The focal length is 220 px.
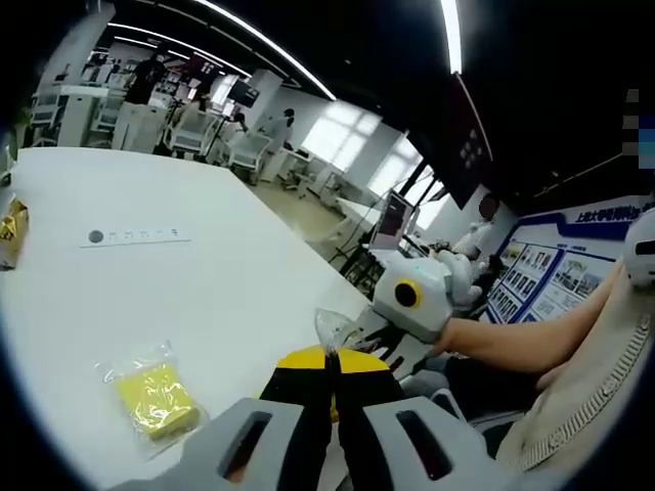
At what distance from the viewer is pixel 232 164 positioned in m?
2.538

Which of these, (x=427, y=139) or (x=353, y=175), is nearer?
(x=427, y=139)

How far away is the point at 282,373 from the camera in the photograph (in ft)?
0.240

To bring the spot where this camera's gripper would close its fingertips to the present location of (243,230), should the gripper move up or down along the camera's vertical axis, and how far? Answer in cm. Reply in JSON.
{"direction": "up", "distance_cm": 9.9}

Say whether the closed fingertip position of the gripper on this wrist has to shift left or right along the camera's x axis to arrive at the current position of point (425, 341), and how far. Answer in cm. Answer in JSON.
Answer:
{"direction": "right", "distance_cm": 8.9}

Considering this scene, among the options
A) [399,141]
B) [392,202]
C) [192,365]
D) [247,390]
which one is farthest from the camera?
[399,141]

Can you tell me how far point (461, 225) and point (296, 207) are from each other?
347.7 cm

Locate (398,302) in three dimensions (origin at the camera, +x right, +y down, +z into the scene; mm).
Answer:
(60, 50, 183)

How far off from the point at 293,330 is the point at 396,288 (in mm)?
310

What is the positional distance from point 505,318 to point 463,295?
2628 mm

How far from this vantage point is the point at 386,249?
3.134ft

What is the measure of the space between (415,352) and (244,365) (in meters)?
0.264

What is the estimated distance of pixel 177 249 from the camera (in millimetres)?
397

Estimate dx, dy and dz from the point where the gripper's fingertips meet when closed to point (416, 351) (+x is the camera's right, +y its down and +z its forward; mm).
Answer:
(80, 46, 46)

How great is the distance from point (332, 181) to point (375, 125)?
72.86 inches

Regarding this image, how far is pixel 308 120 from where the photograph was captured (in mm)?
5353

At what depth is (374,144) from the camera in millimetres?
4810

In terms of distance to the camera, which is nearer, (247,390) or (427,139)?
(247,390)

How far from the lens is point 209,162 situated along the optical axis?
9.568 ft

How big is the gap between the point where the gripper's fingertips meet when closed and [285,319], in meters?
0.342

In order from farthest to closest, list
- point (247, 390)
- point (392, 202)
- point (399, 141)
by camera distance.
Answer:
point (399, 141) > point (392, 202) > point (247, 390)

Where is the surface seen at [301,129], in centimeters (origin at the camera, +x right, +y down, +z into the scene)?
(-85.5, -329.7, 544.6)

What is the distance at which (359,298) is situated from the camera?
699mm

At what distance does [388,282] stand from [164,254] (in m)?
0.439

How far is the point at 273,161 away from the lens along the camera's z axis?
12.211ft

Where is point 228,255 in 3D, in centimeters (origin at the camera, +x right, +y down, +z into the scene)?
(-25.7, 2.2, 49.7)
